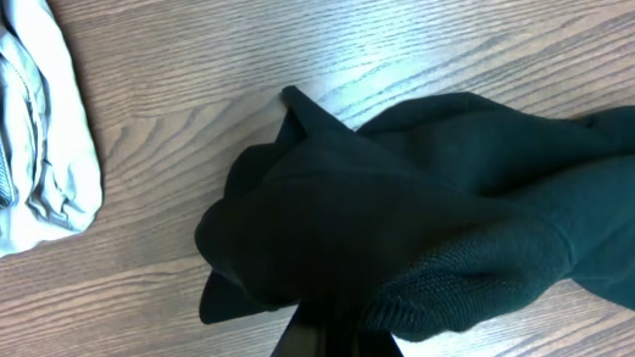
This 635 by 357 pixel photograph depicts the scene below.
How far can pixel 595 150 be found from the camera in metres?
0.321

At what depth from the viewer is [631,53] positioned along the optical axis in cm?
33.2

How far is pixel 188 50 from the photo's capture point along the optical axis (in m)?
0.332

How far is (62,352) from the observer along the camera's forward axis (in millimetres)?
372

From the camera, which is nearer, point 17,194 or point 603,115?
point 17,194

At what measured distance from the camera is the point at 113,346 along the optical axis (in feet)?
1.219

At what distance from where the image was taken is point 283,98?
338 millimetres

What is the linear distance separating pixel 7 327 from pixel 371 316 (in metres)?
0.419

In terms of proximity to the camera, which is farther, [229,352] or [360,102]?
[229,352]

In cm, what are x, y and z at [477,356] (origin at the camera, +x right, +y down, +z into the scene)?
(15.5, 17.2, 37.7)

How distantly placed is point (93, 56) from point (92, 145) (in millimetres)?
75

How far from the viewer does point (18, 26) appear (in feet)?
0.959

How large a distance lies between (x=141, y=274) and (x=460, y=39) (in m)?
0.346

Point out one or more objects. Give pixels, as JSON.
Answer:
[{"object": "black fabric garment", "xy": [439, 228]}]

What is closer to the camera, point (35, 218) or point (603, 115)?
point (35, 218)

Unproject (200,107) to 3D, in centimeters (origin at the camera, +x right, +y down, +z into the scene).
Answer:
(-9.8, -6.0, 33.9)

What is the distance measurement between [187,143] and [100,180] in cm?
8.1

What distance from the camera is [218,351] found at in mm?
373
